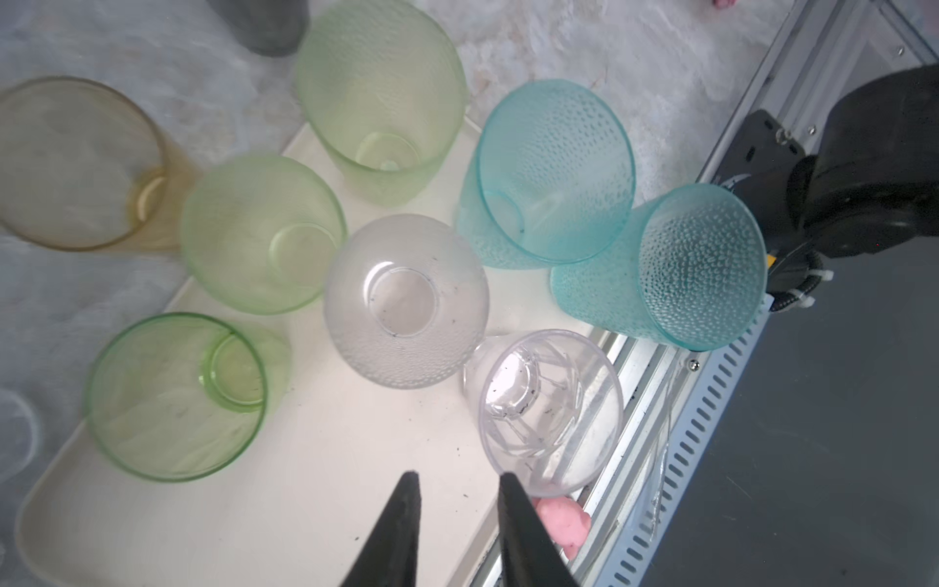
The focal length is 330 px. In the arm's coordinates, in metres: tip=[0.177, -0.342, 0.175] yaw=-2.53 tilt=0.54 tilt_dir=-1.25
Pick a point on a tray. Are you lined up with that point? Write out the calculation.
Tray: at (272, 522)
Going straight down, the gripper lands at: (423, 382)
Error right in the image ≈ -0.106 m
Error up in the image ≈ -0.086 m
Image right, in the arm's axes = (cos(yaw), sin(yaw)) = (cos(-2.53), sin(-2.53)) = (-0.819, -0.574)
Image up, in the arm's axes = (-sin(yaw), cos(yaw)) = (0.574, -0.819)
Move = error right × image right + error up × image up = -0.106 × (-0.819, -0.574) + (-0.086) × (0.574, -0.819) = (0.037, 0.131) m
Goal = tip + move = (0.177, -0.342) + (0.037, 0.131) = (0.214, -0.211) m
Distance to move = √(0.037² + 0.131²) = 0.136 m
Lined up (within 0.02 m)? 0.136 ≥ 0.02, so no
